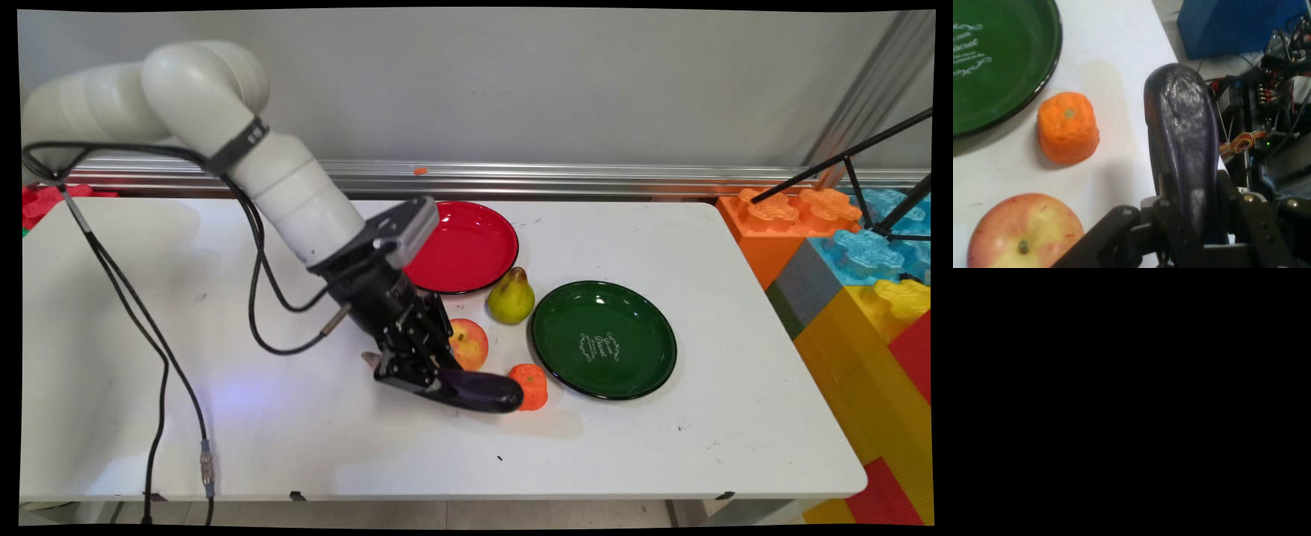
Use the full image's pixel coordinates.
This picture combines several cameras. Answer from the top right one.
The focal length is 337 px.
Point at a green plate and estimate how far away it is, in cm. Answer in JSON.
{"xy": [992, 62], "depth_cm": 35.2}
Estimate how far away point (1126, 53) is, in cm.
38.4
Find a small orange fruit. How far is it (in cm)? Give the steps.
Location: (1067, 127)
Edges: (1057, 94), (1076, 163)
Size in pixels = sqrt((1076 - 1057)^2 + (163 - 94)^2) = 72 px
Physical size ≈ 6.7 cm
Depth = focal length * physical size / size in pixels = 337 * 6.7 / 72 = 31.4 cm
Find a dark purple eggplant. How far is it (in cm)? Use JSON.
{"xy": [1185, 145], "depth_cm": 17.4}
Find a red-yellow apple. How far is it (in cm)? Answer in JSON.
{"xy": [1025, 231], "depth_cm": 23.3}
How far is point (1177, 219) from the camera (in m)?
0.119
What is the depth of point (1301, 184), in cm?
58.2
